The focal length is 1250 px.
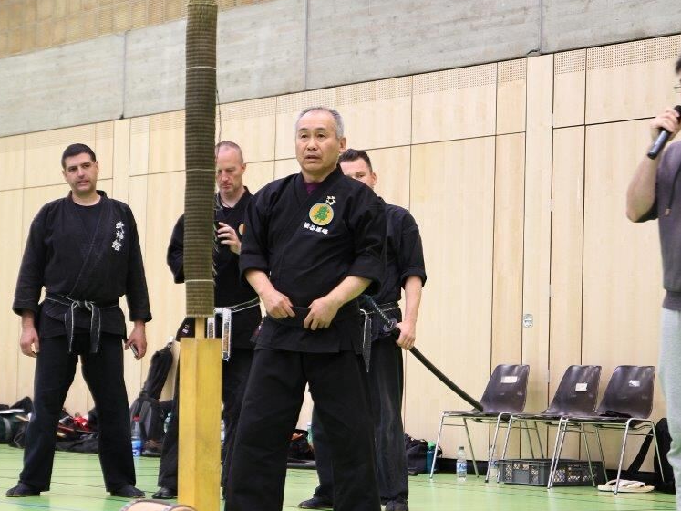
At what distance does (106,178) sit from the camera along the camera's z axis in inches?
538

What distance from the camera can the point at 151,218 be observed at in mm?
13034

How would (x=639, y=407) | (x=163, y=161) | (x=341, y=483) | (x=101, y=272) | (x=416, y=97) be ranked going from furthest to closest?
(x=163, y=161), (x=416, y=97), (x=639, y=407), (x=101, y=272), (x=341, y=483)

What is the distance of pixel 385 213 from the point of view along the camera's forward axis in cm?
492

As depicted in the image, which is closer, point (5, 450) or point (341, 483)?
point (341, 483)

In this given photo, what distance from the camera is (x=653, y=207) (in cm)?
450

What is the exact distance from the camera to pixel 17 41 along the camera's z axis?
14472 millimetres

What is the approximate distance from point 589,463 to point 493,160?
8.70 feet

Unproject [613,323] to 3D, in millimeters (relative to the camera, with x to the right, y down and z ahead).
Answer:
(2085, 519, 9557)

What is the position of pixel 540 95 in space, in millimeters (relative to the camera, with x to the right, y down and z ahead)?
(1612, -1292, 10078)

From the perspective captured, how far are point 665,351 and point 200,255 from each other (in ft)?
7.07

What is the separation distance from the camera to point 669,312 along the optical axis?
173 inches

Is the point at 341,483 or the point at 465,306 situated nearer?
the point at 341,483

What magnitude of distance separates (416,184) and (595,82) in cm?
189

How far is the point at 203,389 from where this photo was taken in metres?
2.89

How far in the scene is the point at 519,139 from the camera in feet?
33.5

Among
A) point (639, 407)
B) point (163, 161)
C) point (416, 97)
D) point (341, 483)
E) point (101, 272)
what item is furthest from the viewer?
point (163, 161)

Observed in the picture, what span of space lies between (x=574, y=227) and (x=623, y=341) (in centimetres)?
98

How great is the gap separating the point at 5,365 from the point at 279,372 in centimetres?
1012

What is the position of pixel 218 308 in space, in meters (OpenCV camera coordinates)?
(-0.64, 0.28, 6.54)

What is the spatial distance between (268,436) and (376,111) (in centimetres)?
675

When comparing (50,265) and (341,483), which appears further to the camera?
(50,265)

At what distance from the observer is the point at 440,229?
10.7 m
